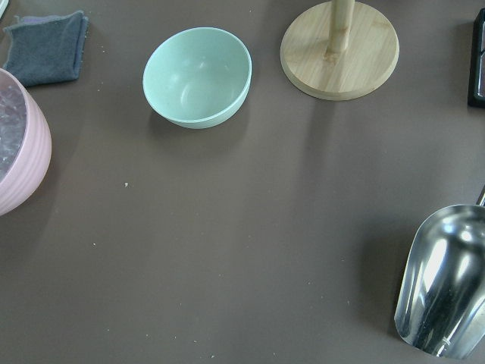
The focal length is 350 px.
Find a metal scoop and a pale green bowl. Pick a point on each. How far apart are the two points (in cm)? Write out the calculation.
Metal scoop: pixel (440, 310), depth ≈ 33.3 cm
Pale green bowl: pixel (198, 72), depth ≈ 46.8 cm
Gap in the image plane ≈ 36.6 cm
Depth gap = 46.8 − 33.3 = 13.5 cm
Straight-line distance = √(gap in the image plane² + depth gap²) = √(36.6² + 13.5²) = 39.0 cm
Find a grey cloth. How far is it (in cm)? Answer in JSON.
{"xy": [48, 43], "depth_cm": 53.7}
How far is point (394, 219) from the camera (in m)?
0.383
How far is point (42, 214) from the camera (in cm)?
45.3
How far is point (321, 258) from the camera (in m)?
0.382
